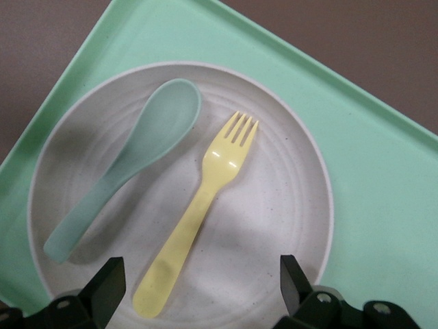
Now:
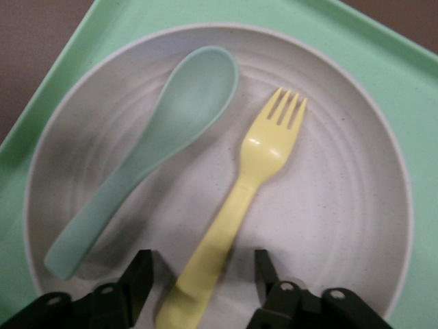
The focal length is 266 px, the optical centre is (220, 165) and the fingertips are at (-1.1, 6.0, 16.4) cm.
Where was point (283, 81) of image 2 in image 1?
[240, 106]
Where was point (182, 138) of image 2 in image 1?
[156, 152]
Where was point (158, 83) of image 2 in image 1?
[138, 106]
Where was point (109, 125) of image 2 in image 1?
[98, 139]
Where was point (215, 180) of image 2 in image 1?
[183, 186]
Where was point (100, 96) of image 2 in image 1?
[91, 117]
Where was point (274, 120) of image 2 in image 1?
[229, 139]
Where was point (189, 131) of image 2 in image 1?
[162, 146]
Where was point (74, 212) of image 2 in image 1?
[68, 209]
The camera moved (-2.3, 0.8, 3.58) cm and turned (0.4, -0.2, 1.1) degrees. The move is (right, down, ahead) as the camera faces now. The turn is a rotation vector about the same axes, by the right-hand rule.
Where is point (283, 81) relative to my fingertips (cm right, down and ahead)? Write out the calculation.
Match in image 1: (240, 106)
Lens distortion: small
Without the rotation = (240, 106) rotated by (-0.4, 0.2, -1.1) degrees = (240, 108)
Parallax in x = 240 - 283 = -43 px
Pixels from centre = 240 - 220 = 20 px
Depth = (focal length × move right - pixels from centre × move ahead) / parallax = (266 × (-2.3) - 20 × 3.58) / (-43) = (-611.8 - 71.6) / (-43) = -683.4 / (-43) = 15.9 cm
Right of the camera = (x - centre x) × depth / focal length = (283 - 220) × 15.9 / 266 = 3.8 cm
Down from the camera = (y - centre y) × depth / focal length = (81 - 165) × 15.9 / 266 = -5.0 cm
From the fingertips = (right, down, depth) - fingertips = (3.8, -5.0, 15.9) - (-1.1, 6.0, 16.4) = (4.9, -11.0, -0.5) cm
Between the fingers? no
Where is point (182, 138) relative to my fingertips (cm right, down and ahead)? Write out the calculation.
Match in image 1: (156, 152)
Lens distortion: small
Without the rotation = (156, 152) rotated by (-0.4, 0.2, -1.1) degrees = (157, 155)
Parallax in x = 157 - 182 = -25 px
Pixels from centre = 157 - 220 = -63 px
Depth = (focal length × move right - pixels from centre × move ahead) / parallax = (266 × (-2.3) - (-63) × 3.58) / (-25) = (-611.8 - (-225.54)) / (-25) = -386.26 / (-25) = 15.5 cm
Right of the camera = (x - centre x) × depth / focal length = (182 - 220) × 15.5 / 266 = -2.2 cm
Down from the camera = (y - centre y) × depth / focal length = (138 - 165) × 15.5 / 266 = -1.6 cm
From the fingertips = (right, down, depth) - fingertips = (-2.2, -1.6, 15.5) - (-1.1, 6.0, 16.4) = (-1.1, -7.6, -0.9) cm
Between the fingers? no
